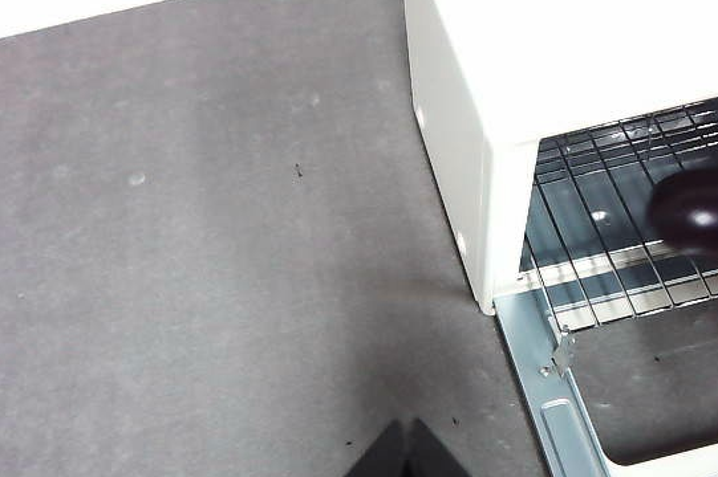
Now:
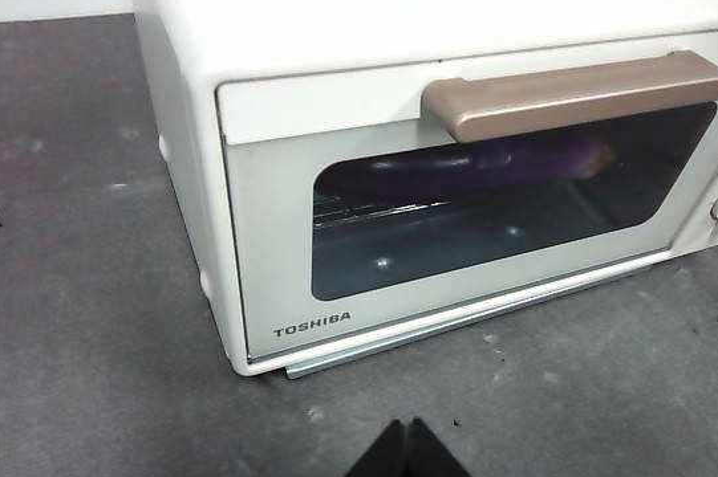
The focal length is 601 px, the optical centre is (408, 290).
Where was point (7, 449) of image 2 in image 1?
[327, 347]
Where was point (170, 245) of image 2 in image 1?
[422, 191]
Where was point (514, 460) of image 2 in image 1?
[705, 396]
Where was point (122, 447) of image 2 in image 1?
[400, 352]
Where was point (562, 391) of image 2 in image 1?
out of view
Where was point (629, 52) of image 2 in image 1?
out of view
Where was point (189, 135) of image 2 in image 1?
[479, 164]
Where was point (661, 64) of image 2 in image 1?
out of view
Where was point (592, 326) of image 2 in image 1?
out of view
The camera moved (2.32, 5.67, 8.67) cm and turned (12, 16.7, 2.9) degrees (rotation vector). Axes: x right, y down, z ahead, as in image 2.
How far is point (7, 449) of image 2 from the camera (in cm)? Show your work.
Match in image 1: (327, 347)
Lens distortion: small
Without the rotation = (327, 347) rotated by (-12, -16.7, -2.9) degrees = (133, 500)
Parallax in x = 133 - 7 = 126 px
Pixels from centre = 133 - 408 = -275 px
Depth = (focal length * move right - pixels from centre * move ahead) / parallax = (601 * 2.32 - (-275) * 8.67) / 126 = (1394.32 - (-2384.25)) / 126 = 3778.57 / 126 = 30.0 cm
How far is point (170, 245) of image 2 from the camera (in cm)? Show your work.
Match in image 1: (422, 191)
Lens distortion: small
Without the rotation = (422, 191) rotated by (-12, -16.7, -2.9) degrees = (241, 321)
Parallax in y = 321 - 245 = 76 px
Pixels from centre = 321 - 290 = 31 px
Depth = (focal length * move down - pixels from centre * move ahead) / parallax = (601 * 5.67 - 31 * 8.67) / 76 = (3407.67 - 268.77) / 76 = 3138.9 / 76 = 41.3 cm
